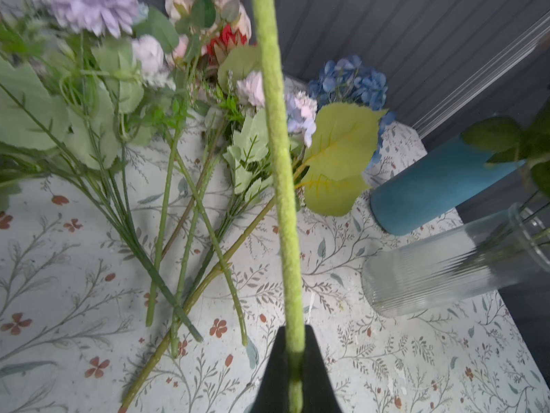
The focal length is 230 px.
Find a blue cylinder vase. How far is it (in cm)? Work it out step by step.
Position in the image: (450, 175)
Opposite edges: (424, 157), (454, 206)
Size in the image = sqrt((454 - 424)^2 + (206 - 157)^2) = 57 px
True size ≈ 8.4 cm
Distance from the camera = focal length * true size / size in the image = 230 * 8.4 / 57 = 33.9 cm
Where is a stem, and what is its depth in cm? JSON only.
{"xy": [191, 300], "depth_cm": 20.8}
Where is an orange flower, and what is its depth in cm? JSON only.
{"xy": [23, 323], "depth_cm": 16.9}
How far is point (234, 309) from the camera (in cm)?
24.5
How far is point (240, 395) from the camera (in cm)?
21.5
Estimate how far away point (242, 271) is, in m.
0.267
